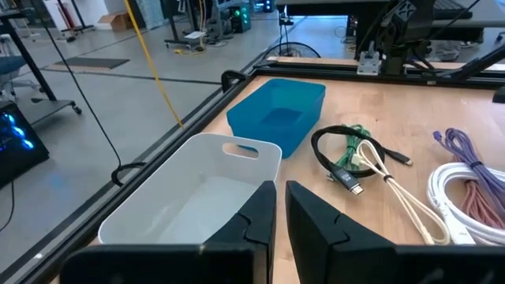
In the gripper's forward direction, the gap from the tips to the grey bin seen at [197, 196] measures 23 cm.
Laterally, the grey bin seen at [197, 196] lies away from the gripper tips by 9 cm left.
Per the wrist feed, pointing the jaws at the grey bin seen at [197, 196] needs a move down.
